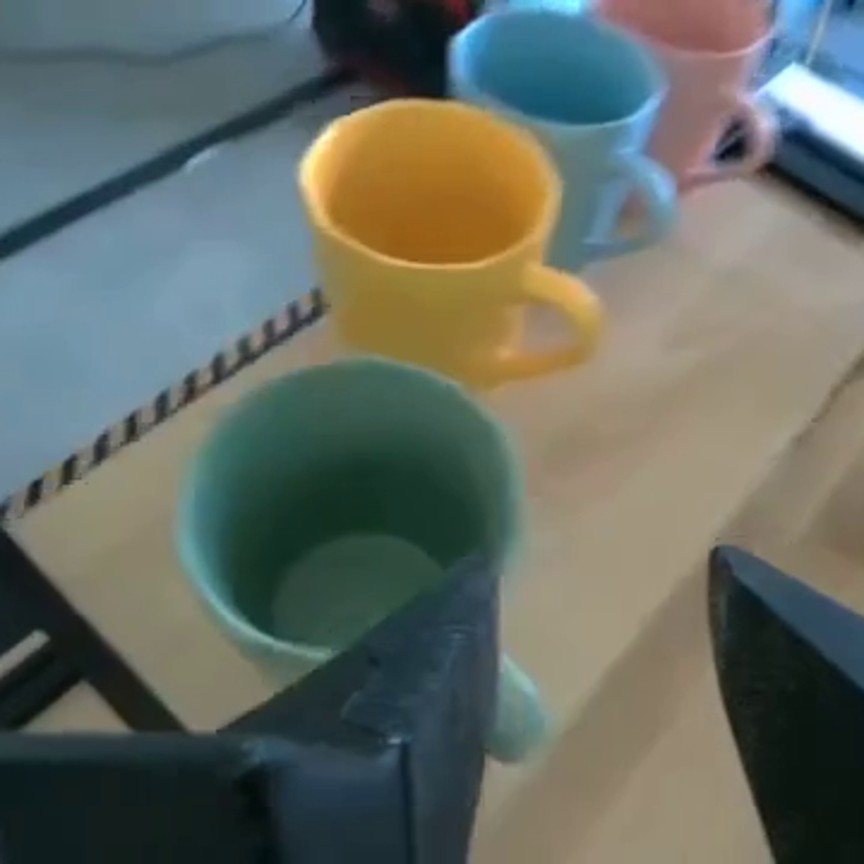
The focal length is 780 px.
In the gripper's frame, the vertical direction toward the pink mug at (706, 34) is up.
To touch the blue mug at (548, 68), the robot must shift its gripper 0.3 cm to the left, 9.4 cm up and 28.9 cm forward.
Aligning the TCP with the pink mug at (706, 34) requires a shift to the right.
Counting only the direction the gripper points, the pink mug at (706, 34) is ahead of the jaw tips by 33.4 cm.
